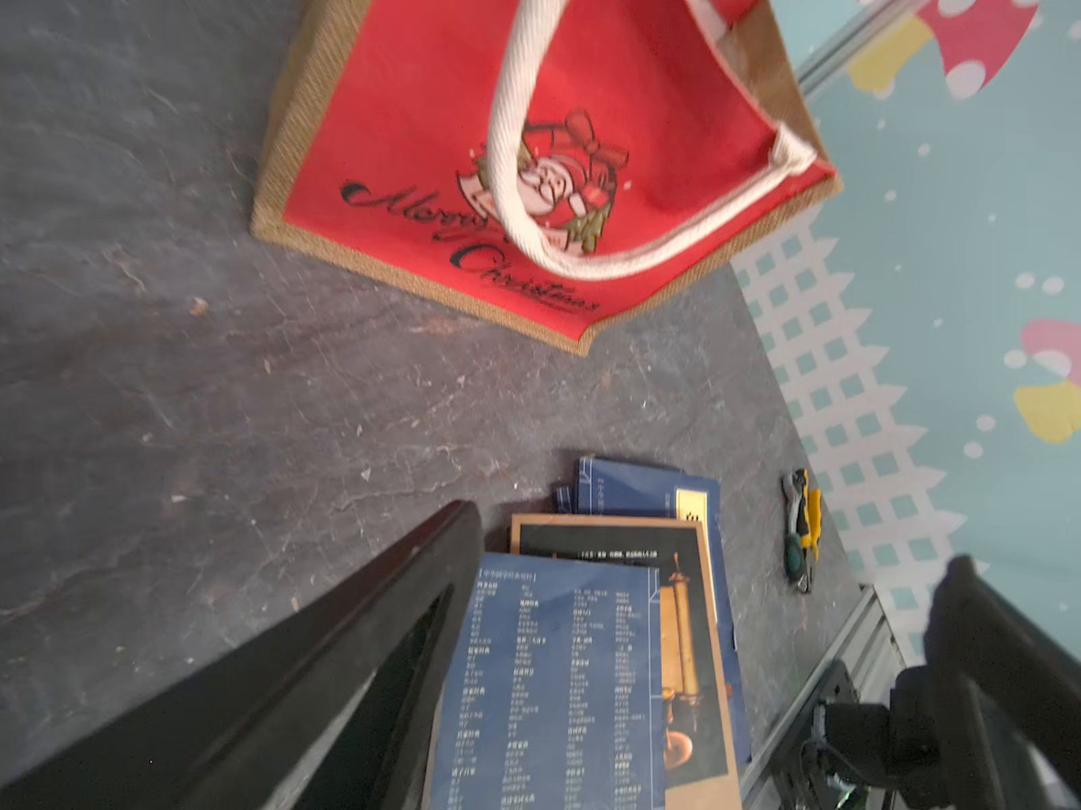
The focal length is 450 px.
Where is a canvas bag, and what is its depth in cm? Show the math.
Pixel: (655, 142)
Edges: (259, 177), (836, 177)
Apparent size = 836 − 259 = 577 px
Physical size ≈ 31.4 cm
Distance = focal length × physical size ÷ apparent size = 450 × 31.4 ÷ 577 = 24.5 cm
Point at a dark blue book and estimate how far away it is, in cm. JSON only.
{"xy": [551, 735], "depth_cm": 25.0}
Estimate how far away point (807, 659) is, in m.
0.498
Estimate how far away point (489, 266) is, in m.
0.315
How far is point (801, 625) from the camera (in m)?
0.513
